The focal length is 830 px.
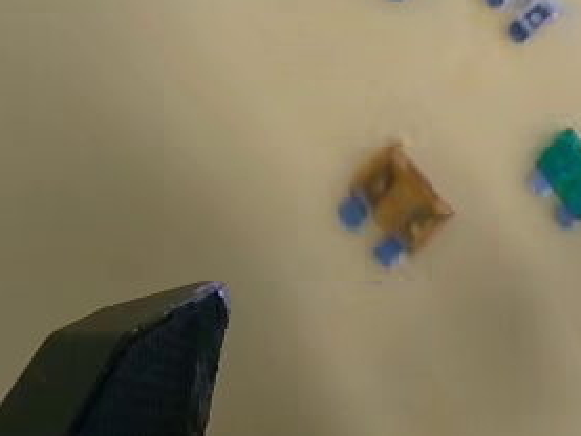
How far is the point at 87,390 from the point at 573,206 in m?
0.132

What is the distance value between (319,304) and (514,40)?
8.6 centimetres

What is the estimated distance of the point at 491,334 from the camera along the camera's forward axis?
15.5cm

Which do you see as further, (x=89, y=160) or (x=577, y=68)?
(x=577, y=68)

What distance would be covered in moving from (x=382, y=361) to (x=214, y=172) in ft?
0.140

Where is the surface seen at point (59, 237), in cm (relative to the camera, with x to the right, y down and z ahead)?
(-3.2, 0.3, 12.4)

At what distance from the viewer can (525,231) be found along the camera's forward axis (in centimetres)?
16.8

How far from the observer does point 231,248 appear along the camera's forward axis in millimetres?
136

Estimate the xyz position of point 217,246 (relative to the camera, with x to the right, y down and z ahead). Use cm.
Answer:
(-1.1, 0.5, 13.5)

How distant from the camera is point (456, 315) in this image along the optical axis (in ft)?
0.500

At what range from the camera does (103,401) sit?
2.79 inches

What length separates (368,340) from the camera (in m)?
0.142

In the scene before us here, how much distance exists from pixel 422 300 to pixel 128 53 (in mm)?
66

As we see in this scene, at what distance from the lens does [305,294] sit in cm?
13.9

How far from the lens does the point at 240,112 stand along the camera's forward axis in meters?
0.145

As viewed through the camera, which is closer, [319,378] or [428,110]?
[319,378]

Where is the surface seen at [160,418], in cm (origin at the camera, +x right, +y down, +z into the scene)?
(-1.2, 2.0, 8.3)

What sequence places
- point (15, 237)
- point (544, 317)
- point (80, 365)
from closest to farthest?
point (80, 365) < point (15, 237) < point (544, 317)

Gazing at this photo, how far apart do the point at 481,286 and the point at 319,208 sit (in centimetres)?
3.7

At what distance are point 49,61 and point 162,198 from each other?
0.026 m

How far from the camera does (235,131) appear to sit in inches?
5.66

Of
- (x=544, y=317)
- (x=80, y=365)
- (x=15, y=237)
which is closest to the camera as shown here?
(x=80, y=365)

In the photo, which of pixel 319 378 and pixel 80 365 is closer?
pixel 80 365
